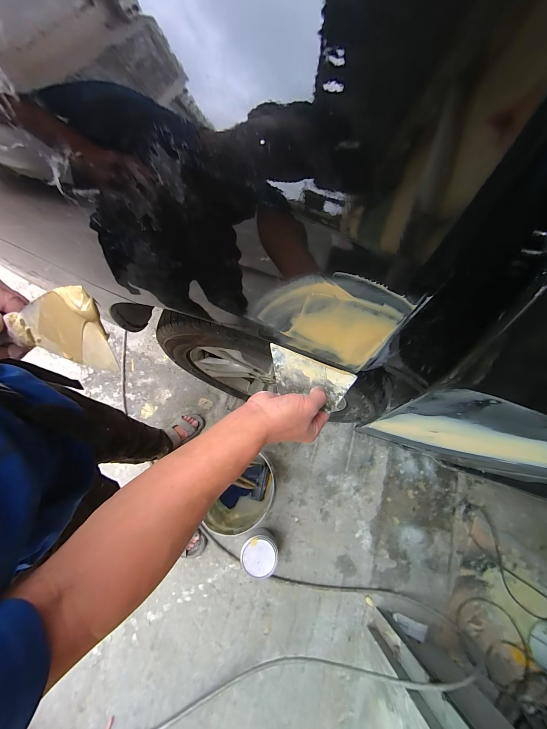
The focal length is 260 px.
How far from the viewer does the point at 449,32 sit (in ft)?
0.691

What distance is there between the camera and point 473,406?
0.695ft

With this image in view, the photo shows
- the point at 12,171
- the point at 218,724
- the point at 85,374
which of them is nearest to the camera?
the point at 12,171

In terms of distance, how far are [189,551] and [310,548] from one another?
0.461 m

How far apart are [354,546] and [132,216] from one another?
47.93 inches

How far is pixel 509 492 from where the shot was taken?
1064 mm

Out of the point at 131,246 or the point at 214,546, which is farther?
the point at 214,546

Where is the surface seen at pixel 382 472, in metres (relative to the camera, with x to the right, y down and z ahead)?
(0.453, 0.451, 1.090)

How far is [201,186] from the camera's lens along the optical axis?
0.220 m

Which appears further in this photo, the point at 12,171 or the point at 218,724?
the point at 218,724

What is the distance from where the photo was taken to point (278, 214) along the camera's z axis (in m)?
0.324

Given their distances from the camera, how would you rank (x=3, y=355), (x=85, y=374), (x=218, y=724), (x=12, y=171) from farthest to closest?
1. (x=85, y=374)
2. (x=218, y=724)
3. (x=12, y=171)
4. (x=3, y=355)

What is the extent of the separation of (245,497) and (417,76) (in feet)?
3.846

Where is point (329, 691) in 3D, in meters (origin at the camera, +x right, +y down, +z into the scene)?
(0.189, 1.097, 0.880)

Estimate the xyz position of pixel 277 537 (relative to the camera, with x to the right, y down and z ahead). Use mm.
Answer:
(17, 669, 1014)

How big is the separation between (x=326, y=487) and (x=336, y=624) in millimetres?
441

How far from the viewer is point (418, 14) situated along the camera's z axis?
0.670 ft

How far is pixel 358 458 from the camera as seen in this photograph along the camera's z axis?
1.110 meters

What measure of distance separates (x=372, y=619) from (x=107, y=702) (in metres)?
0.962

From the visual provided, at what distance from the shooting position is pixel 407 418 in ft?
0.883

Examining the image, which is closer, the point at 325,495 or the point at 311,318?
the point at 311,318

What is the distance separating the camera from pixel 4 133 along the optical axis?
20.67 inches

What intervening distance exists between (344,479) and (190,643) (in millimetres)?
804
